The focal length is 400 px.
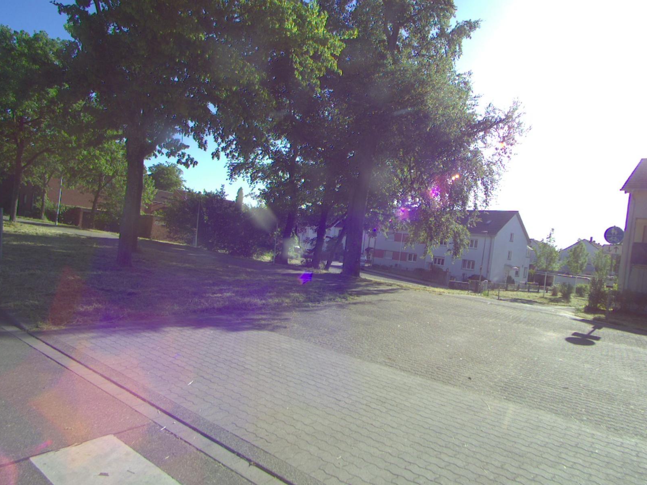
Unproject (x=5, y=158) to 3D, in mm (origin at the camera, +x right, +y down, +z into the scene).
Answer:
(-20791, -5268, 27253)

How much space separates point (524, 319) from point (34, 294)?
465 inches

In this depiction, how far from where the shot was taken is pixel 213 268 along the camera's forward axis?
1431cm

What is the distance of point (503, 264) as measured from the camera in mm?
49675

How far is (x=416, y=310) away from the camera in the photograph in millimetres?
10783

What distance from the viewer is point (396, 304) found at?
11411 millimetres

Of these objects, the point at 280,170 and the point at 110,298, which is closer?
the point at 110,298

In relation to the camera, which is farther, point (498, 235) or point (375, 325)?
point (498, 235)

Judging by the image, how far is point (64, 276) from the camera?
821cm

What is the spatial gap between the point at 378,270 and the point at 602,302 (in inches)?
1278

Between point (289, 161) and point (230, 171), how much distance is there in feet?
13.2

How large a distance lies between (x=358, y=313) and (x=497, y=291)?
110ft

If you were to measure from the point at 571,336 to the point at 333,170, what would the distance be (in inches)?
489

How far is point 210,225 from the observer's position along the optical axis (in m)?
29.5

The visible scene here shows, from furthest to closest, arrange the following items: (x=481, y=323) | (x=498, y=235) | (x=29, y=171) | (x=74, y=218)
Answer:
(x=498, y=235) > (x=74, y=218) > (x=29, y=171) > (x=481, y=323)

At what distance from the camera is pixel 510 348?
288 inches

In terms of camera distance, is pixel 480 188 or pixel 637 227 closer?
pixel 480 188

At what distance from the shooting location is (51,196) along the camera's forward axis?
48.1 m

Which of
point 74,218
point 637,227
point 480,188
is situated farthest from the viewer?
point 74,218

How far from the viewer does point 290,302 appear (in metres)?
9.38

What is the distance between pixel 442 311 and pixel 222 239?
2068 cm

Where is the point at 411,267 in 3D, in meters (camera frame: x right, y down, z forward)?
(12.72, 3.44, 56.71)

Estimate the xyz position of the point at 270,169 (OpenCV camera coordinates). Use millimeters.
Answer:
(-3930, -5220, 30178)
